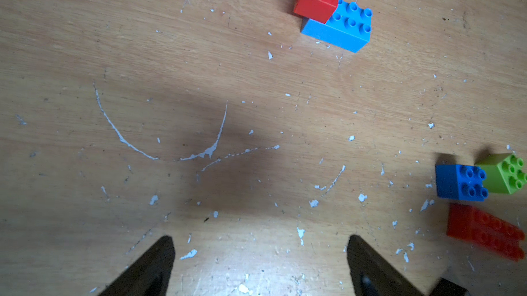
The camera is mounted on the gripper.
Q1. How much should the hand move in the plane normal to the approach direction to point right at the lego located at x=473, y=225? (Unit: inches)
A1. right: 8.2, down: 2.7

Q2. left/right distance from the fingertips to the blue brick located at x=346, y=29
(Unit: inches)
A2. right: 3.4

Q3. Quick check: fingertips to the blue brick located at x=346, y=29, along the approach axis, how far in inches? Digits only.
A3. 5.6

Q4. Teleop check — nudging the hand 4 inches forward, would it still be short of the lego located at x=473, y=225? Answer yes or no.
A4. no

